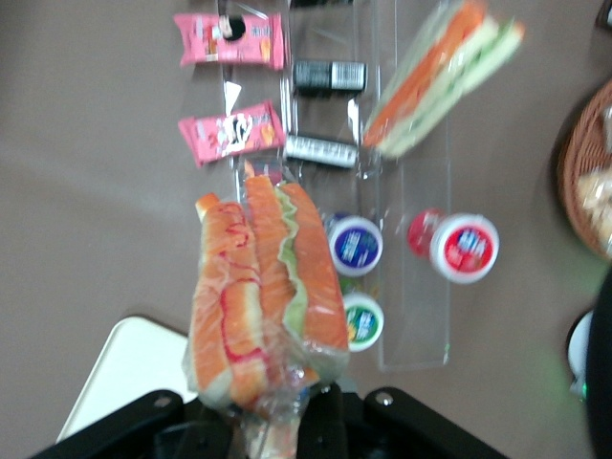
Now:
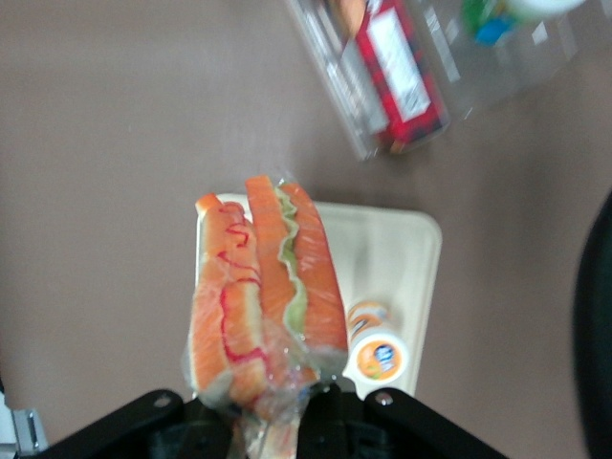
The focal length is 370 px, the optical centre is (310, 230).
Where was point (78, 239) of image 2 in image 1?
[10, 305]
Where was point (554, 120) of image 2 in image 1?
[378, 347]
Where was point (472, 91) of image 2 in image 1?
hidden
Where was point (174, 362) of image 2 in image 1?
[47, 421]
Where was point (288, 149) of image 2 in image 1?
hidden
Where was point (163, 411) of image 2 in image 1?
on the gripper
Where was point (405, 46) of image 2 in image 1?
hidden
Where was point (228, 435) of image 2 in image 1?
on the gripper
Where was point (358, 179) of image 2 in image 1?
hidden
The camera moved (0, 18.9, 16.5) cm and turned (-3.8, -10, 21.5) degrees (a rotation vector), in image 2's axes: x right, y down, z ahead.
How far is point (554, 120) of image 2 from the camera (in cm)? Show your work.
Match in image 1: (378, 347)
Lens distortion: small
With the camera's turn undone = (378, 347) rotated by (3.8, 10, -21.5) degrees = (481, 281)
Shift in y = 281 − 120 = 161 px
Pixels from centre = 281 − 230 = 51 px
Depth = (focal length × move down − pixels from centre × move ahead) ÷ shift = (370 × 18.9 − 51 × 16.5) ÷ 161 = (6993 − 841.5) ÷ 161 = 6151.5 ÷ 161 = 38.2 cm
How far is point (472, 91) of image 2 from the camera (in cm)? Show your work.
Match in image 1: hidden, so can't triangulate
Depth ≈ 36.8 cm
